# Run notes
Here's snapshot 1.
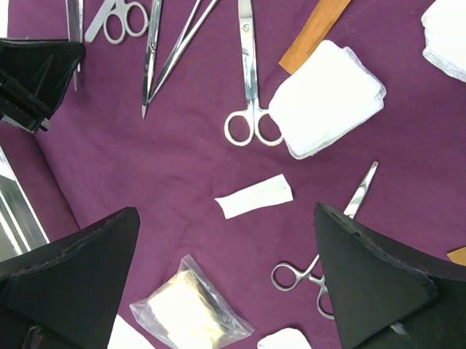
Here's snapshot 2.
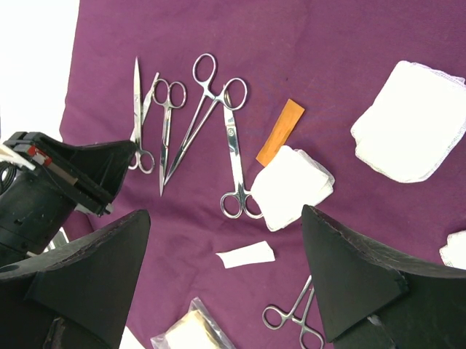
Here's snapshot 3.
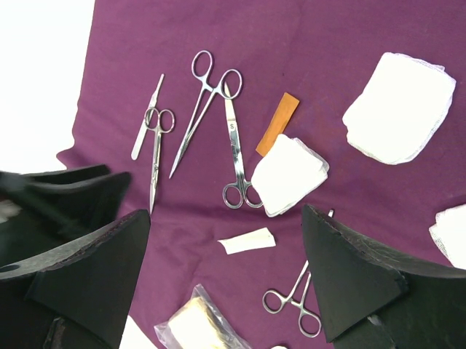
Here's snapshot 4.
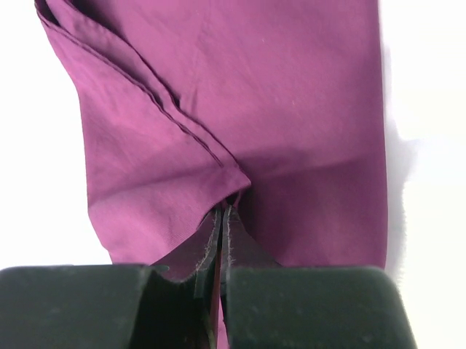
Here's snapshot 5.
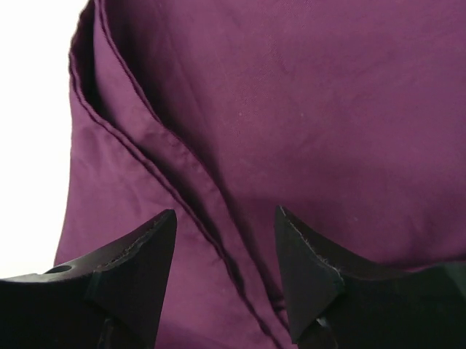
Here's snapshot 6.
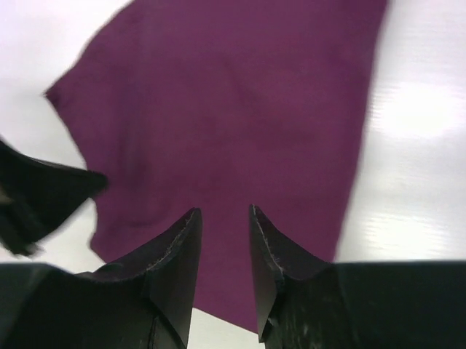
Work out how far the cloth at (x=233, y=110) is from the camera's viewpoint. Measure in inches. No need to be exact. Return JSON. {"result_in": 11}
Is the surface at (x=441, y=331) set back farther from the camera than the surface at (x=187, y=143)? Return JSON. {"result": false}
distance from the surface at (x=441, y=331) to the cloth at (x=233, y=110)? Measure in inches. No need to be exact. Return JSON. {"result_in": 10}
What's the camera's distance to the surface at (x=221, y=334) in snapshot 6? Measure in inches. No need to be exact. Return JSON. {"result_in": 13}
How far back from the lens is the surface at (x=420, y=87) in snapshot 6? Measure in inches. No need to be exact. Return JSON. {"result_in": 9}
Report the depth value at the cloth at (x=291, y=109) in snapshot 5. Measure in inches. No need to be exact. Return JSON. {"result_in": 6}
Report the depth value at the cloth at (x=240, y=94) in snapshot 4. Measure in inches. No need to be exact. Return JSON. {"result_in": 7}
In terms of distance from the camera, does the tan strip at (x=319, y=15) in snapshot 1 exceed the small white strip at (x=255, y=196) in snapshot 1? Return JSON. {"result": false}
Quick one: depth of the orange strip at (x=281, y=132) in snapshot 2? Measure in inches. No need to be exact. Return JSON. {"result_in": 10}
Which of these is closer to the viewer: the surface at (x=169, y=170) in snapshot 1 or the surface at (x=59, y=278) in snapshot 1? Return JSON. {"result": "surface at (x=59, y=278) in snapshot 1"}
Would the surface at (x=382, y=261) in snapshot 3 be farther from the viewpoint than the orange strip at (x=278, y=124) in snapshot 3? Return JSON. {"result": false}
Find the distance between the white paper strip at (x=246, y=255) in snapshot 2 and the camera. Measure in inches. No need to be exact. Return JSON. {"result_in": 12}
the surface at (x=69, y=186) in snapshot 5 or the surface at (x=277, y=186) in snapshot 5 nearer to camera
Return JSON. {"result": "surface at (x=277, y=186) in snapshot 5"}
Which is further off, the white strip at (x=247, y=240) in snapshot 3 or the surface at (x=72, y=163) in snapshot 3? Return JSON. {"result": "surface at (x=72, y=163) in snapshot 3"}
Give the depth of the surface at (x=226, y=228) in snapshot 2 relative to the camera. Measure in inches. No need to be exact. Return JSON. {"result_in": 12}
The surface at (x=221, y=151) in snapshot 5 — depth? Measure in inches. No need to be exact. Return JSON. {"result_in": 7}
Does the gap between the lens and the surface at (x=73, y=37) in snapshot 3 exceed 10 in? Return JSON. {"result": true}
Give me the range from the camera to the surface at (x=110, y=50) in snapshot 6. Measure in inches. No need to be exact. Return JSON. {"result_in": 12}
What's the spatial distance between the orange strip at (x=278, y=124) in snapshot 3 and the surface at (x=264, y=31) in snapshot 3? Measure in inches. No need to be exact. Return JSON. {"result_in": 3}
